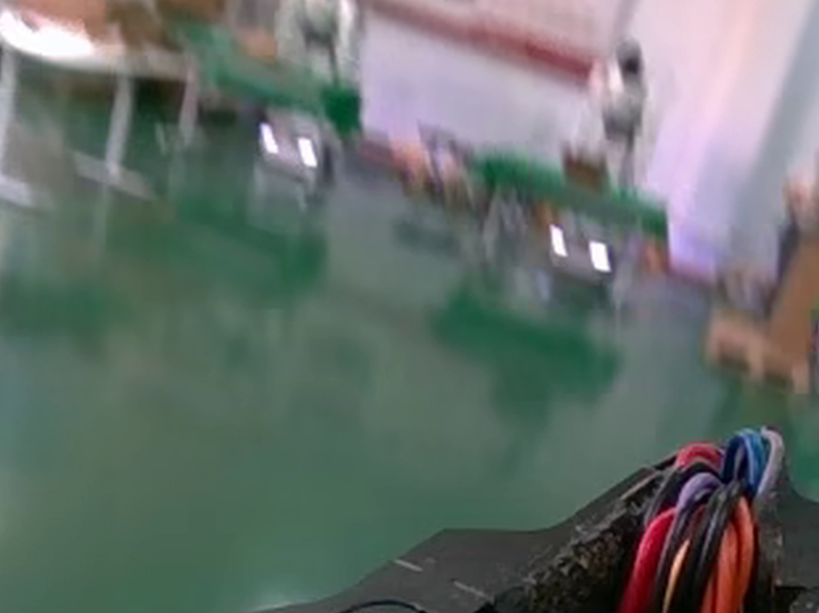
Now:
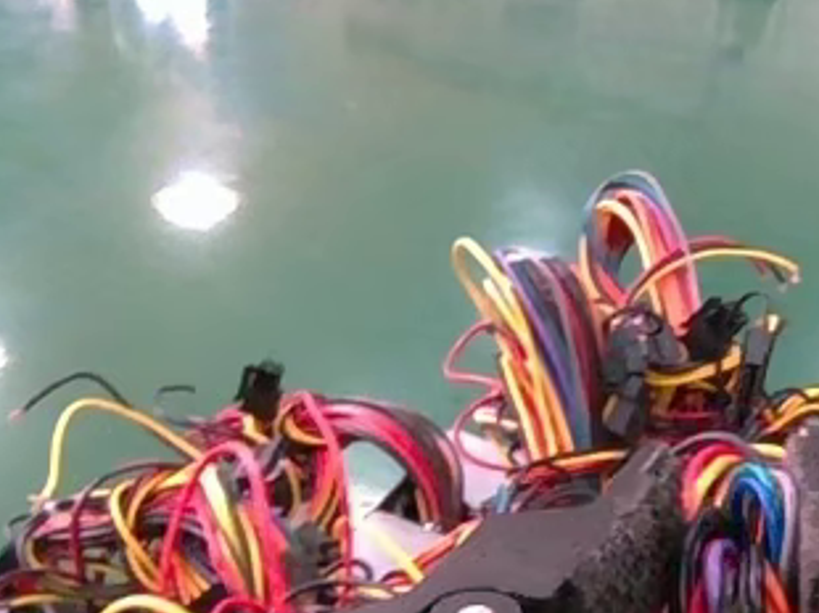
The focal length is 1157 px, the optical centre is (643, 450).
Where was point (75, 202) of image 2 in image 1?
out of view
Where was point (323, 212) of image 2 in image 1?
[70, 587]
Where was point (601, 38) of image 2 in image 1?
[377, 443]
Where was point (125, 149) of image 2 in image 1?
out of view
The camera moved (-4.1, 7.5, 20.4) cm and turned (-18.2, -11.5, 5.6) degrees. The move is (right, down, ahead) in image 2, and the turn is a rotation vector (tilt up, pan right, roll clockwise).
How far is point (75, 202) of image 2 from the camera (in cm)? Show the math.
Same point in image 1: out of view, so can't triangulate
Depth ≈ 235.5 cm
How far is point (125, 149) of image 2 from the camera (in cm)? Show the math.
Same point in image 1: out of view, so can't triangulate
Depth ≈ 253.6 cm
